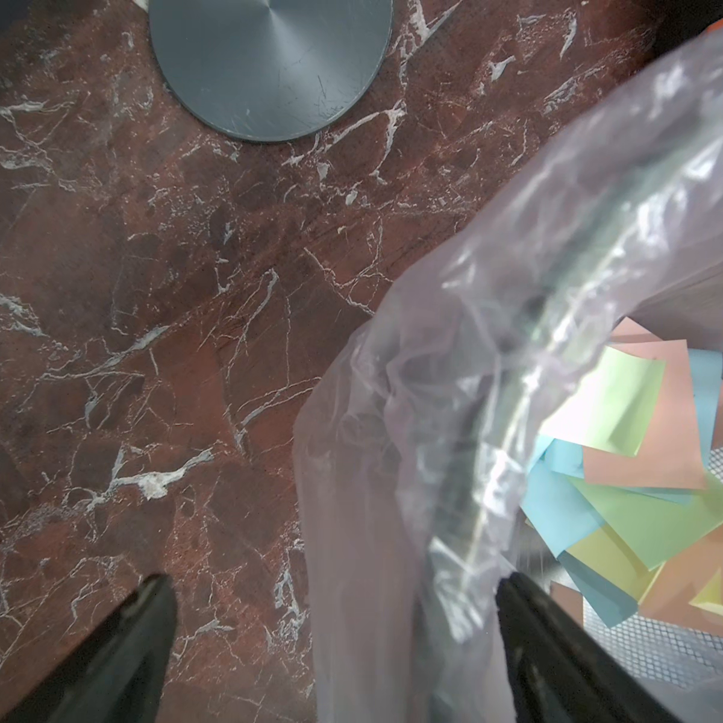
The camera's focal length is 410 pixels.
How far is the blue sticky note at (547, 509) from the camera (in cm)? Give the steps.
Physical size ≈ 3.2 cm
Edges: (530, 522), (576, 490)
Size in pixels = √((576 − 530)² + (522 − 490)²) = 56 px
Distance from the camera = focal length × physical size / size in pixels = 410 × 3.2 / 56 = 23.4 cm
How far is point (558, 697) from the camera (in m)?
0.071
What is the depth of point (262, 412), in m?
0.334
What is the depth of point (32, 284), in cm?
34.3
